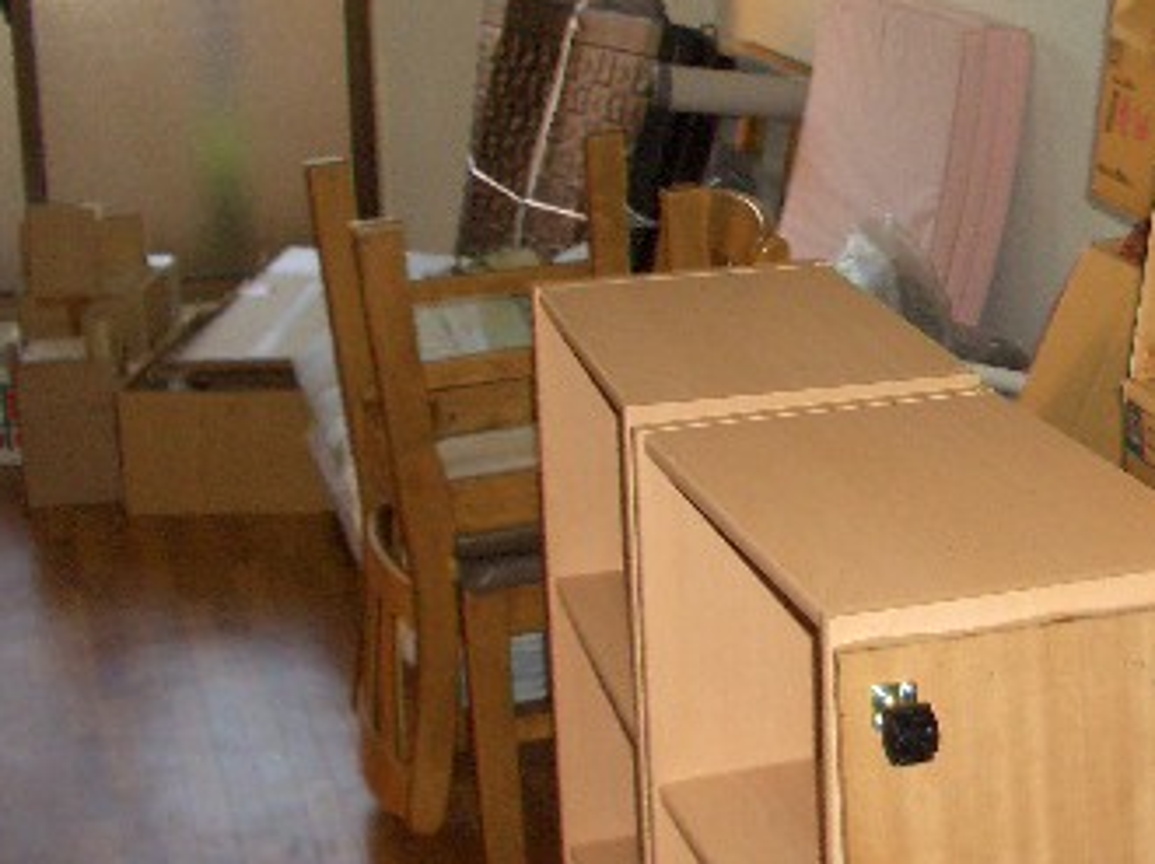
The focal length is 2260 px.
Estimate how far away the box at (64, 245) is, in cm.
443.3
